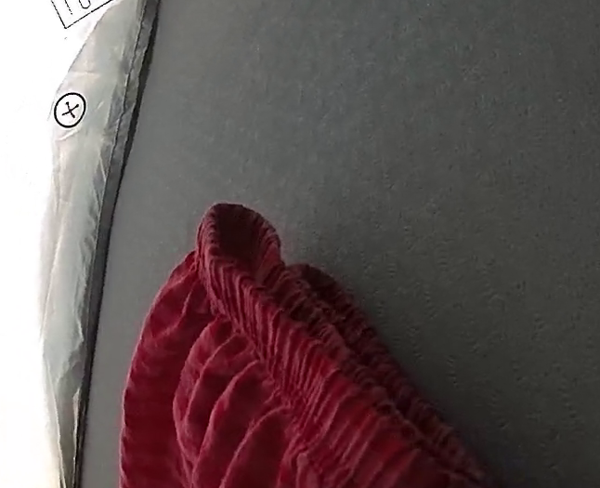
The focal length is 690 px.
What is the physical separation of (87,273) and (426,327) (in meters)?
0.43

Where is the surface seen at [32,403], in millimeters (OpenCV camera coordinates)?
(-247, 136, 585)

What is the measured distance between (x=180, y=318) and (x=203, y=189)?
0.508ft

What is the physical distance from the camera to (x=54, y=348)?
23.04 inches

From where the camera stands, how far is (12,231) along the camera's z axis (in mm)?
550

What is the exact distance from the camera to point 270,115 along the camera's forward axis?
1.035 ft

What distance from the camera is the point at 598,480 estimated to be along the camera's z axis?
0.14 m

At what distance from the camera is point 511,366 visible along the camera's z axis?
6.65 inches

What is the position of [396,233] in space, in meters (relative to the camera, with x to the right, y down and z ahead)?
(0.031, -0.003, 0.221)

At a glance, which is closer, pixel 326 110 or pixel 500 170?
pixel 500 170

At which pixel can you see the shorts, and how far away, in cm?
(325, 398), 15.3 cm

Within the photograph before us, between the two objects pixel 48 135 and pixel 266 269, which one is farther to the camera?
pixel 48 135

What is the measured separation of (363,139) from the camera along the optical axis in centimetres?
24.5

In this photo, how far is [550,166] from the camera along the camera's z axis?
166 millimetres

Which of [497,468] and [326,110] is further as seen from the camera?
[326,110]

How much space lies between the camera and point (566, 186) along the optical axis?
6.35 inches

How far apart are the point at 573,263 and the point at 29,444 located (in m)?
0.57
